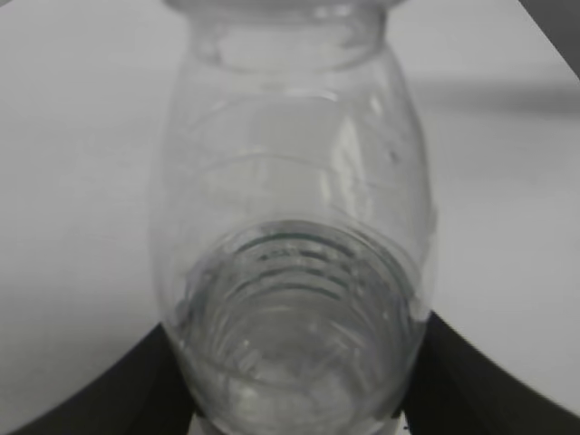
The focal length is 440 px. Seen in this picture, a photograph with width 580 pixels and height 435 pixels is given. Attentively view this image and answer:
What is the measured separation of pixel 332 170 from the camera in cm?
27.6

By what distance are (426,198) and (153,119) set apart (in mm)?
196

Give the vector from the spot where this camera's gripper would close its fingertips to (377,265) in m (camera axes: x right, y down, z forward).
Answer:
(0.039, -0.005, 0.095)

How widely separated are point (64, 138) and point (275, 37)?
0.208 m

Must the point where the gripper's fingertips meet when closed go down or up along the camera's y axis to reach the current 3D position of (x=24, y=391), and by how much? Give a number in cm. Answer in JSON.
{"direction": "down", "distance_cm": 3.8}

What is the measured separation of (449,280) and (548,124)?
163 millimetres

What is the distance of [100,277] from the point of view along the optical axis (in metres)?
0.217

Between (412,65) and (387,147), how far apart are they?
0.120m

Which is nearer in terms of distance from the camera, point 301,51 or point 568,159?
point 568,159

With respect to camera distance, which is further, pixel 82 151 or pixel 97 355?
pixel 82 151

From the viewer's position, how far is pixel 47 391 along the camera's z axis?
0.175 meters

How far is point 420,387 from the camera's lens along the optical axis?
0.099 m

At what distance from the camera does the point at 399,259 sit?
0.725 ft

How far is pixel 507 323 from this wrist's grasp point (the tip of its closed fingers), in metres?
0.118

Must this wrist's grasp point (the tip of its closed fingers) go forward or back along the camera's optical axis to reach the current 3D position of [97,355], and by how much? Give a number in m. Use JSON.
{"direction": "forward", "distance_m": 0.065}

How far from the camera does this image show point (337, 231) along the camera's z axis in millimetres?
232

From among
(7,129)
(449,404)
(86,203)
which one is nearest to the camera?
(449,404)

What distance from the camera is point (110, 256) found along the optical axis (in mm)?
227

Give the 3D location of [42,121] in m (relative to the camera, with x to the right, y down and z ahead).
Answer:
(-0.177, -0.058, 0.321)

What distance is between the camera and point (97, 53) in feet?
1.310

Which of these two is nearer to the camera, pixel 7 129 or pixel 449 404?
pixel 449 404

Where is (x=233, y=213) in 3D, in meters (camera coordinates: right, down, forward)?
(-0.032, 0.006, 0.249)

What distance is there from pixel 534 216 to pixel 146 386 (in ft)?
0.738

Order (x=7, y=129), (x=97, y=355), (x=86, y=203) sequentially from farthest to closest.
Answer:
(x=7, y=129)
(x=86, y=203)
(x=97, y=355)

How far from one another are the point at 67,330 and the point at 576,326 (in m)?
0.219

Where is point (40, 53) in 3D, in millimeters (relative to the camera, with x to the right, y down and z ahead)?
(-222, -133, 401)

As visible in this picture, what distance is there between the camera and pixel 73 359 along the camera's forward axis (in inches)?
7.30
